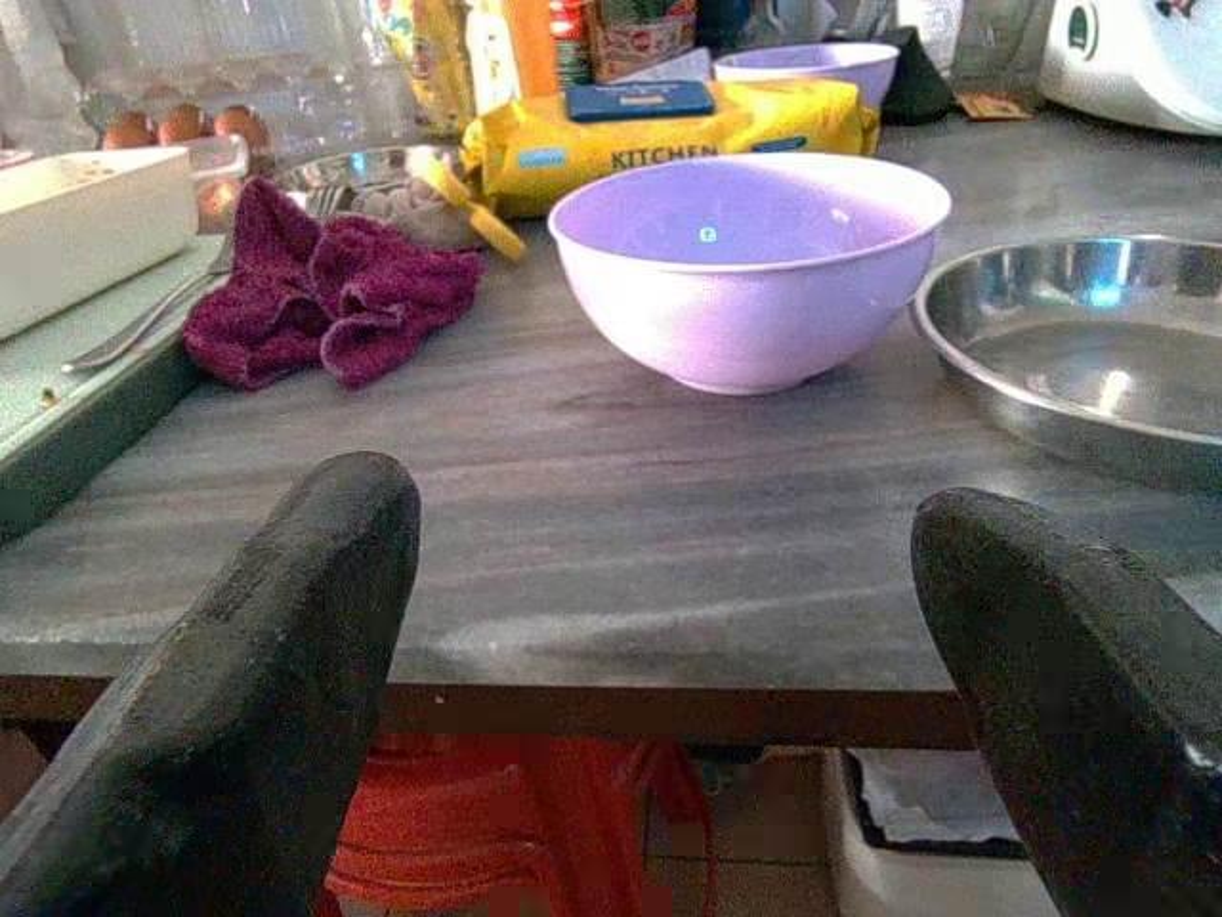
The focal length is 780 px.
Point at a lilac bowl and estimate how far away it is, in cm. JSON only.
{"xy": [749, 272], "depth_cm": 22.6}
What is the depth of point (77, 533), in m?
0.26
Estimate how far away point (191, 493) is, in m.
0.28
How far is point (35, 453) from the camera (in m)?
0.27
